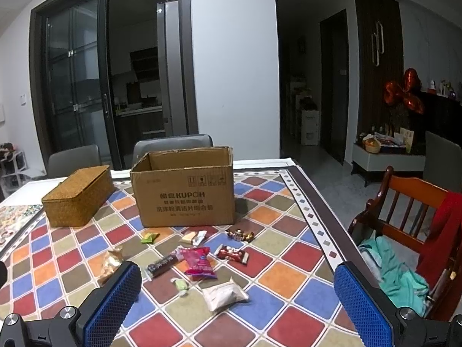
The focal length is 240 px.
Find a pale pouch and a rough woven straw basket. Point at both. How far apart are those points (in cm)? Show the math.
Pale pouch: at (220, 295), depth: about 33.3 cm
Rough woven straw basket: at (70, 206), depth: about 52.6 cm
Offset across the image: about 45.0 cm
Depth offset = 52.6 - 33.3 = 19.3 cm
Distance = sqrt(offset across the image^2 + depth offset^2) = sqrt(45.0^2 + 19.3^2) = 49.0 cm
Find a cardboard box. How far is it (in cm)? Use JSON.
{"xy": [186, 187], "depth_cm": 49.6}
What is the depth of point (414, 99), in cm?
190.3
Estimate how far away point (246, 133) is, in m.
1.66
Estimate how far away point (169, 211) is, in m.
0.53
